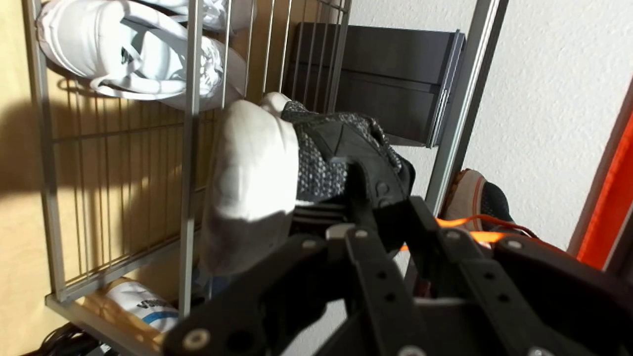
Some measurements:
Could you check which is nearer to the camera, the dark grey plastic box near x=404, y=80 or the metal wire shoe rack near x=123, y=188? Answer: metal wire shoe rack
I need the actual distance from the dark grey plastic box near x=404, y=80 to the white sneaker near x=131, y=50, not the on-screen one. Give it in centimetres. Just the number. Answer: 49.6
